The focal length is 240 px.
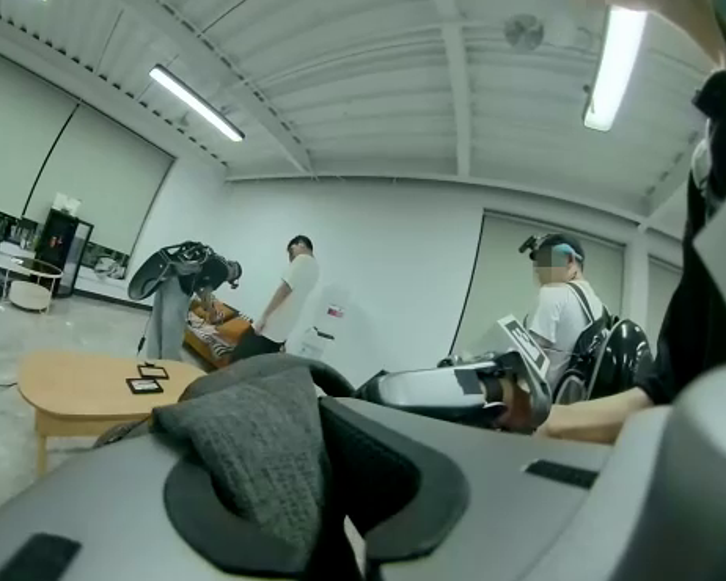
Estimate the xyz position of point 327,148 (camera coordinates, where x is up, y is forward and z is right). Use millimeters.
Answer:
(1675, 2515, -357)

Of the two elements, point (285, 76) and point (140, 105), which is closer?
point (285, 76)

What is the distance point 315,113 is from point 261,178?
166.8 centimetres

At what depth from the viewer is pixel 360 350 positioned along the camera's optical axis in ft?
7.365

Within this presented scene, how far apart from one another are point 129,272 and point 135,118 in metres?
2.281

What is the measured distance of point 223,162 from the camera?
3.276 metres

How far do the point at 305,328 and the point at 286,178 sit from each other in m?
2.181

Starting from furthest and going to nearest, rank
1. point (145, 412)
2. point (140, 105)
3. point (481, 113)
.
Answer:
point (140, 105) → point (481, 113) → point (145, 412)

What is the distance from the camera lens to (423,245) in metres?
2.289

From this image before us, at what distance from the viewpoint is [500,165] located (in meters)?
1.997

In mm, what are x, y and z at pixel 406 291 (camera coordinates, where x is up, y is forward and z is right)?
(-7, 2251, 406)

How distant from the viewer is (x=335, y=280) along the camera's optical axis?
248.5 cm

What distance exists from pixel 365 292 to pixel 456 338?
0.937 meters

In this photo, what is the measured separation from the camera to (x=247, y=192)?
10.748 ft

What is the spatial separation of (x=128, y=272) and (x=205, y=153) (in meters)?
2.299

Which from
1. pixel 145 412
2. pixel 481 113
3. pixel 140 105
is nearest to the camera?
pixel 145 412

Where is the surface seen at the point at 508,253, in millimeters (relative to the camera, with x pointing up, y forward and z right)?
(324, 2062, 1325)

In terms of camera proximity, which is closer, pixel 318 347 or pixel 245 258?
pixel 318 347

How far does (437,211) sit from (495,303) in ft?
3.355

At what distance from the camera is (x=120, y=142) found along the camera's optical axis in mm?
1853

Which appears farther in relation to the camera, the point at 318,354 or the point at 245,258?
the point at 245,258

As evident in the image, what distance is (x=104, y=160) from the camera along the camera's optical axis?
174.3 centimetres

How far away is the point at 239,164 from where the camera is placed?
3270 mm
